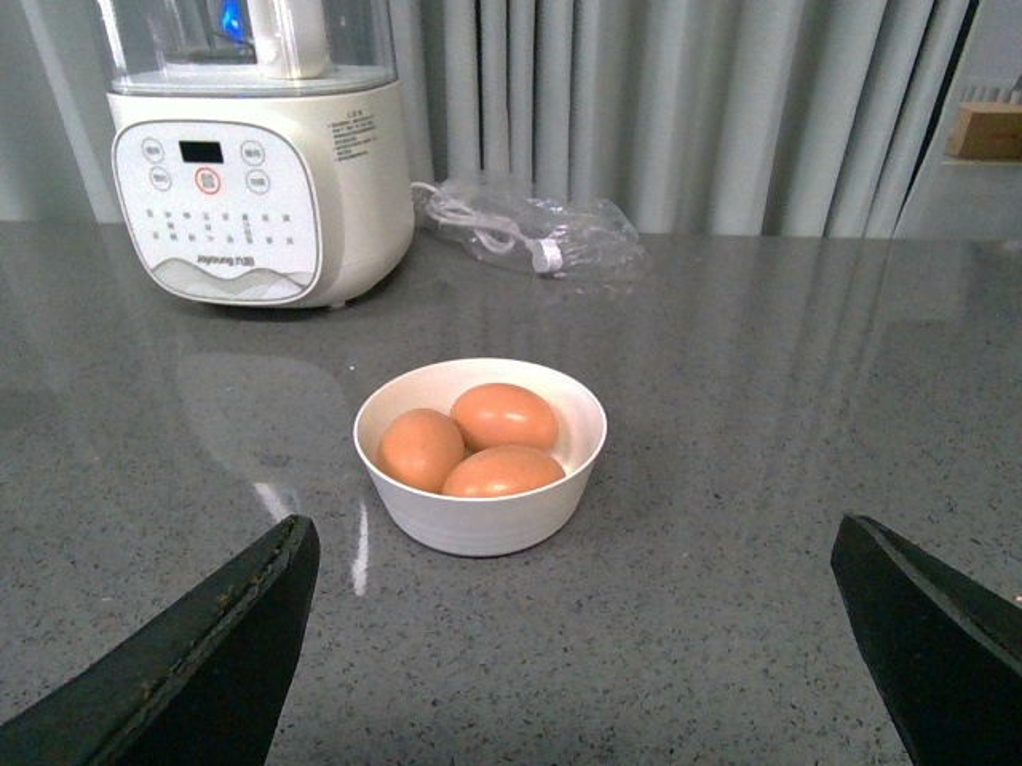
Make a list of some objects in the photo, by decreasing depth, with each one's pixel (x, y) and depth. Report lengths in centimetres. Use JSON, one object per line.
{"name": "white power cable", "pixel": [497, 233], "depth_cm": 65.4}
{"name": "clear plastic bag", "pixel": [499, 221], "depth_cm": 65.3}
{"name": "white soymilk maker", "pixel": [259, 158], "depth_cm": 43.0}
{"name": "brown egg", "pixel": [499, 414], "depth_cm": 32.5}
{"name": "brown egg", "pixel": [419, 449], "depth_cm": 29.4}
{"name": "brown egg", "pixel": [511, 469], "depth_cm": 27.7}
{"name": "white bowl", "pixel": [508, 525], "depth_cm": 27.2}

